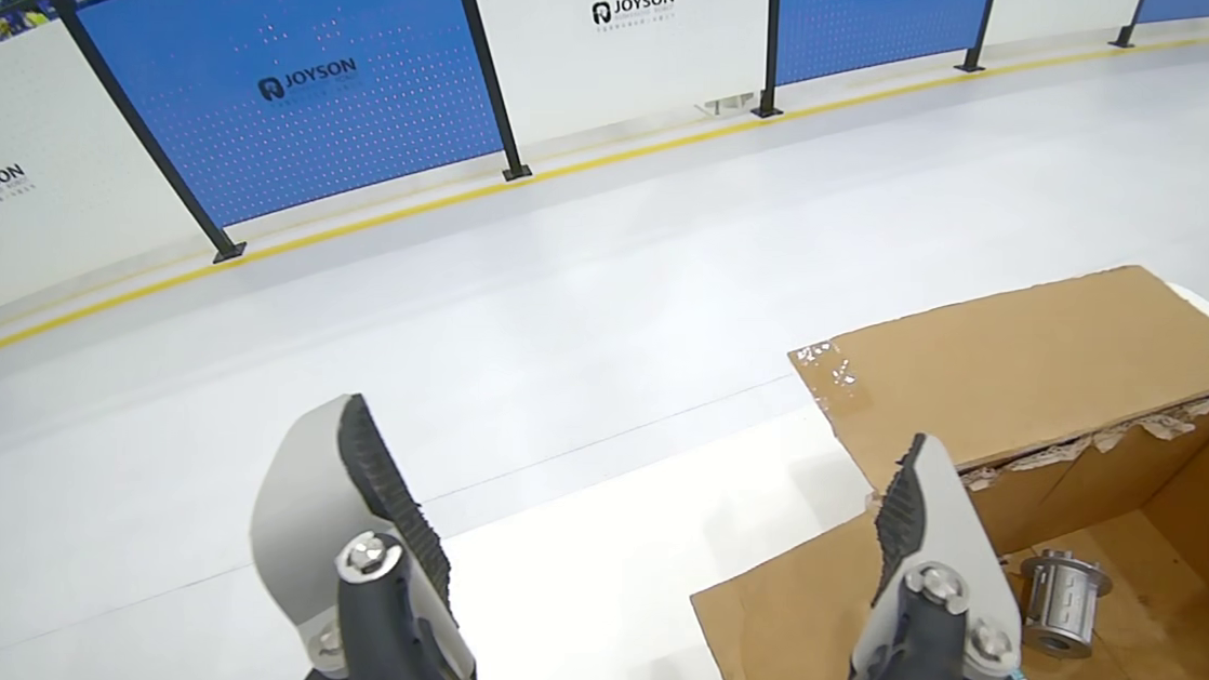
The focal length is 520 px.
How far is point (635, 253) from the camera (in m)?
2.051
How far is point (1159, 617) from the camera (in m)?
0.366
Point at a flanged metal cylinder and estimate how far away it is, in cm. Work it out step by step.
Pixel: (1063, 604)
Endpoints: (1066, 552), (1066, 657)
Apparent size = 657 - 552 = 105 px
Real size: about 7.2 cm
Distance = focal length * real size / apparent size = 520 * 7.2 / 105 = 35.7 cm
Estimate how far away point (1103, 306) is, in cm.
36.0
